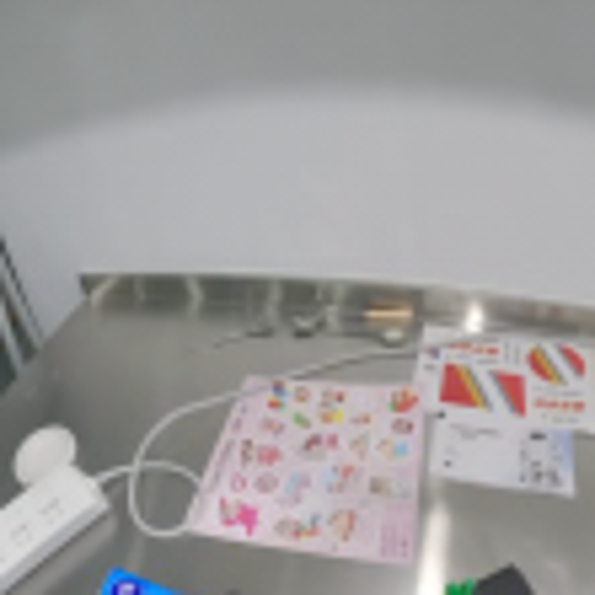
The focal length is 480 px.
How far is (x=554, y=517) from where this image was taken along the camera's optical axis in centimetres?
34.6

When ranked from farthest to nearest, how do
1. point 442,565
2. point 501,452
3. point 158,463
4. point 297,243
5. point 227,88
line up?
1. point 297,243
2. point 227,88
3. point 158,463
4. point 501,452
5. point 442,565

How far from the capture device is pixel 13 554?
0.34 m

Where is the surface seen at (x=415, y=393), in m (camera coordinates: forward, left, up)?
(0.498, -0.130, -0.105)

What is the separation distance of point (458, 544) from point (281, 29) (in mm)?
570

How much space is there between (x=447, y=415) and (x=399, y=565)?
0.18 meters

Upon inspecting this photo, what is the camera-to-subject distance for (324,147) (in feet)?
1.82

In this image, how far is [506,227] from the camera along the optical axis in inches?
21.11

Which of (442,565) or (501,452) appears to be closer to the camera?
(442,565)

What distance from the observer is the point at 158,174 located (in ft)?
2.09

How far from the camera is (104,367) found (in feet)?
2.01

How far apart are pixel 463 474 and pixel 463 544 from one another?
76mm

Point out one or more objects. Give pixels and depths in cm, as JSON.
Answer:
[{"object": "metal table", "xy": [120, 361], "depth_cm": 61.4}]

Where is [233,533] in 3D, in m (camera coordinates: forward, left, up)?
(0.378, 0.062, -0.207)

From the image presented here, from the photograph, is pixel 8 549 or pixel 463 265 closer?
pixel 8 549

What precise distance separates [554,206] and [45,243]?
0.81 metres

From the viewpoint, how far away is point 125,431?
503 mm

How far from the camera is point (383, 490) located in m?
0.40
